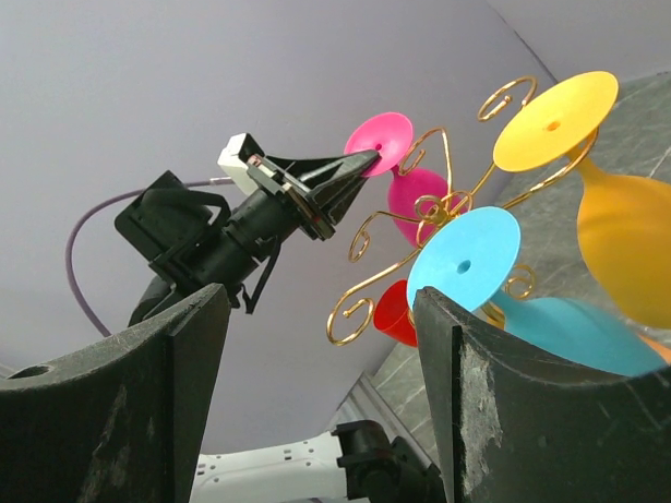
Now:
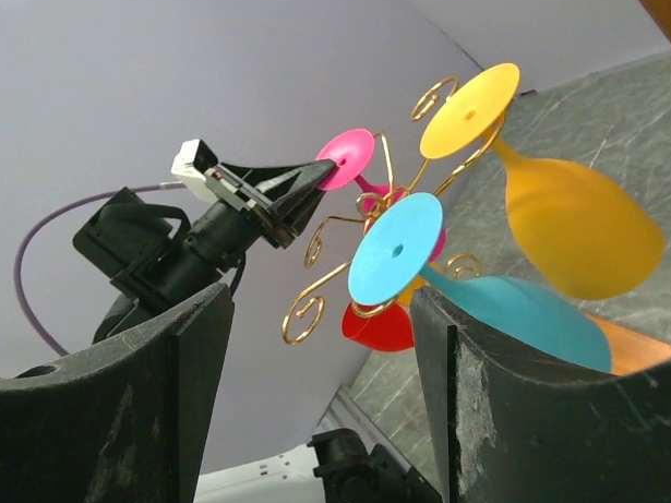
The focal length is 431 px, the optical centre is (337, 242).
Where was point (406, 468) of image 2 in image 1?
[426, 464]
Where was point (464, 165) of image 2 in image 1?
[544, 183]
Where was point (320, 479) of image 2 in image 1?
[343, 469]
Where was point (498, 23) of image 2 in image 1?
[563, 12]
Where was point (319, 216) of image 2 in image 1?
[360, 206]
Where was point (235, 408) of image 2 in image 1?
[258, 385]
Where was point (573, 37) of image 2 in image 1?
[646, 32]
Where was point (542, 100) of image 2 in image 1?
hidden
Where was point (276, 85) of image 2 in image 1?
[324, 65]
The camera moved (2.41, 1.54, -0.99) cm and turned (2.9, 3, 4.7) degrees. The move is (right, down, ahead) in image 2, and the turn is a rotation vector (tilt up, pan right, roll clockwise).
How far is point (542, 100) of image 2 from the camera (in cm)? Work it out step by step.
Same point in image 1: hidden, so can't triangulate
Depth: about 82.8 cm
